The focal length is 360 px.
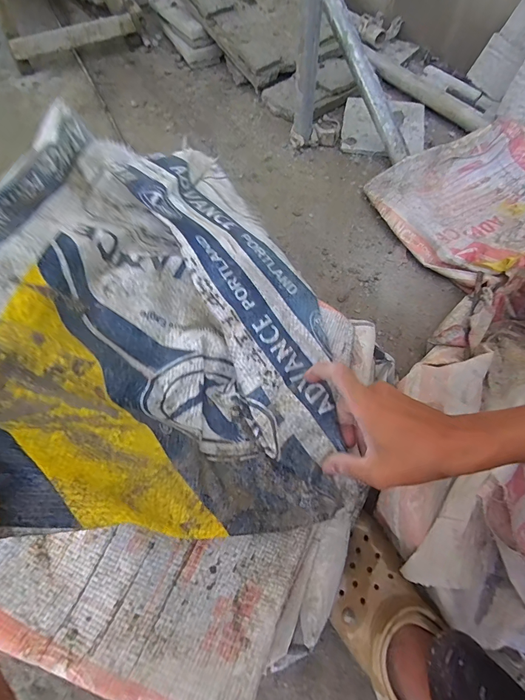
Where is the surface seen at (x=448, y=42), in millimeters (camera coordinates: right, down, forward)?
(634, -1047, 1141)

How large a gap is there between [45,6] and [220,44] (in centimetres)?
87.8

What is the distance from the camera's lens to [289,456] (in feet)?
1.165

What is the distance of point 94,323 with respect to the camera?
0.324 metres

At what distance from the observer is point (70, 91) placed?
1073 mm

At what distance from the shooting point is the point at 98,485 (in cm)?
24.1

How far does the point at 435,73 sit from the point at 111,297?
1.124 meters

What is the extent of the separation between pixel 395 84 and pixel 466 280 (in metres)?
0.716

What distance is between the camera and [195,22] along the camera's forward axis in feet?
3.403

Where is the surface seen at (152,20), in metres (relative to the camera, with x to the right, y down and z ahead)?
(-0.383, -1.155, 1.217)

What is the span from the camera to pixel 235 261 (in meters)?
0.398

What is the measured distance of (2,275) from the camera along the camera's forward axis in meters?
0.264

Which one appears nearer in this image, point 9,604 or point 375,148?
point 9,604

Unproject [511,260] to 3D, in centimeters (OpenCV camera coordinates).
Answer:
(44.9, -16.1, 61.8)

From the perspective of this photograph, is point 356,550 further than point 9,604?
Yes

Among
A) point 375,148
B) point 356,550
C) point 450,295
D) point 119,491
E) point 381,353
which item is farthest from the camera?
point 375,148

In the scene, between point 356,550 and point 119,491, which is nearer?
point 119,491

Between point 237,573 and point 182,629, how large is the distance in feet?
0.179

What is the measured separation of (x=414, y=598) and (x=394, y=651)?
0.057 meters

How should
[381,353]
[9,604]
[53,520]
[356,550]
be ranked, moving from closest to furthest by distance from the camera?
[53,520] < [9,604] < [356,550] < [381,353]

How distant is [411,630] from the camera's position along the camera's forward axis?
40.7 centimetres

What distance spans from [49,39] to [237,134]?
650 millimetres

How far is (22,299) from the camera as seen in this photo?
10.38 inches
